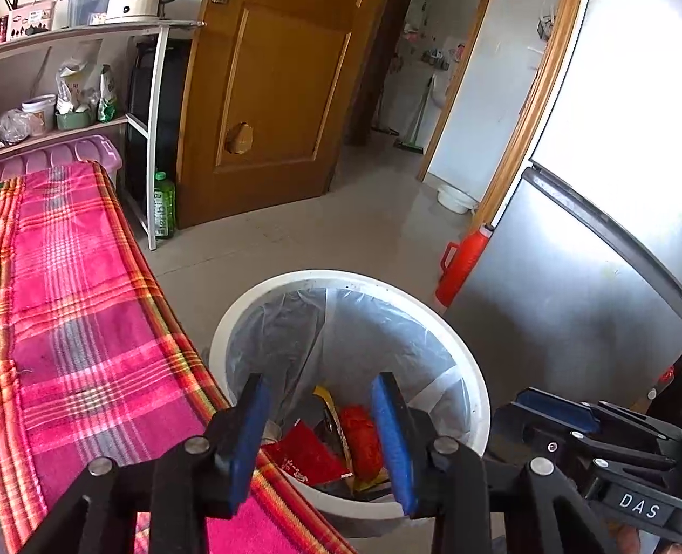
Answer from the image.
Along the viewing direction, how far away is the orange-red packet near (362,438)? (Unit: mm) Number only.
318
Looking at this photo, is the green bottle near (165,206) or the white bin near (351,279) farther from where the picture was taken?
green bottle
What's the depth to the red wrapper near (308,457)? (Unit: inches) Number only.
10.9
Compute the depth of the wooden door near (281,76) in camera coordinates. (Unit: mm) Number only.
1019
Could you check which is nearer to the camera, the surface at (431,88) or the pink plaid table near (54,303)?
pink plaid table near (54,303)
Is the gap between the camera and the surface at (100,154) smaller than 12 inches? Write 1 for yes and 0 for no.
0
